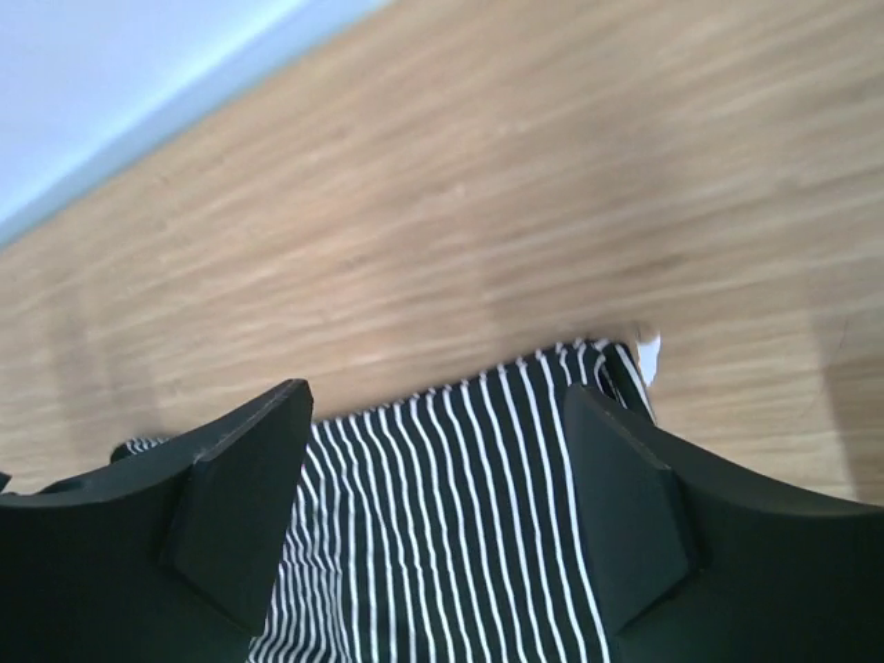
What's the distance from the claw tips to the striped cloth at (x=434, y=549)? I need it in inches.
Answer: The striped cloth at (x=434, y=549) is located 5.9 in from the end effector's fingertips.
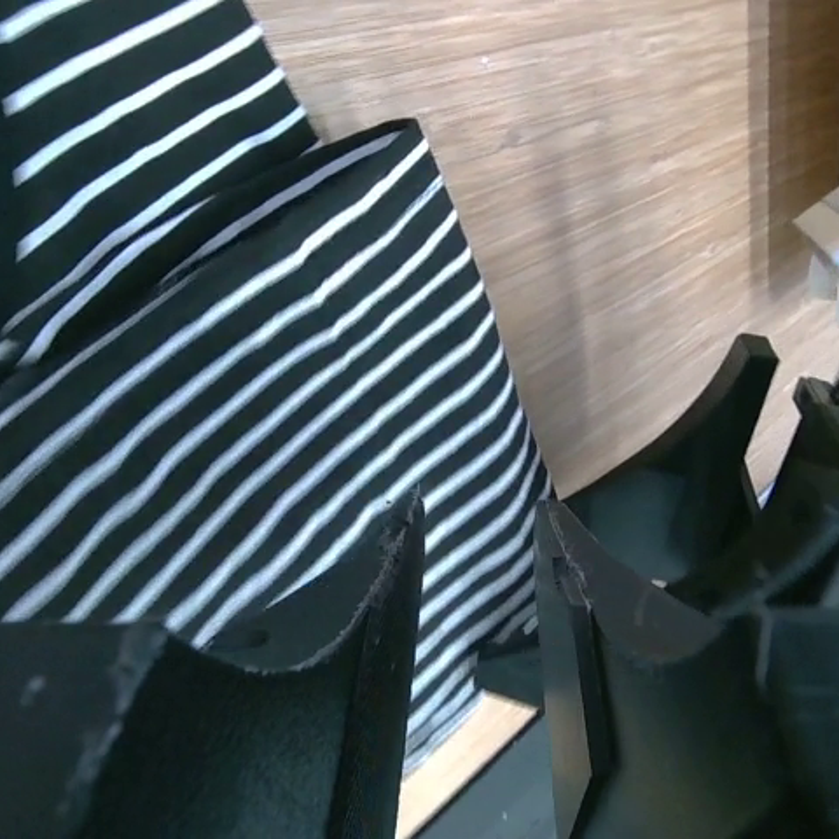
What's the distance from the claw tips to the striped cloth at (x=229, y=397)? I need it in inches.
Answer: The striped cloth at (x=229, y=397) is located 2.5 in from the end effector's fingertips.
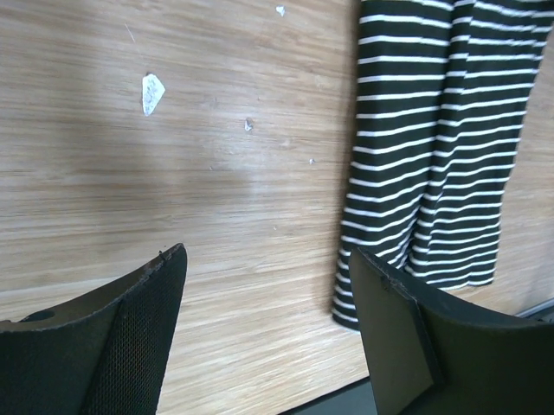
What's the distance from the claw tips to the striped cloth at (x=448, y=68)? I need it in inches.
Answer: The striped cloth at (x=448, y=68) is located 6.2 in from the end effector's fingertips.
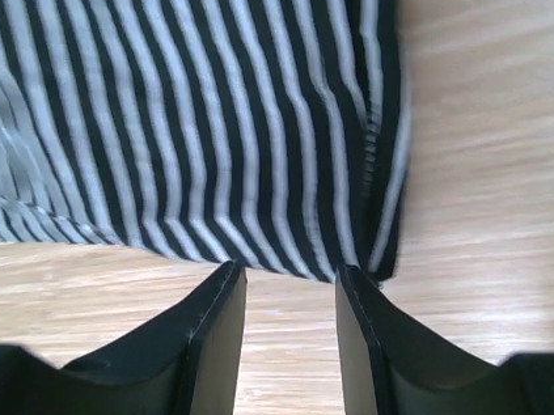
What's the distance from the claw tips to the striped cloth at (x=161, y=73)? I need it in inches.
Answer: The striped cloth at (x=161, y=73) is located 3.1 in from the end effector's fingertips.
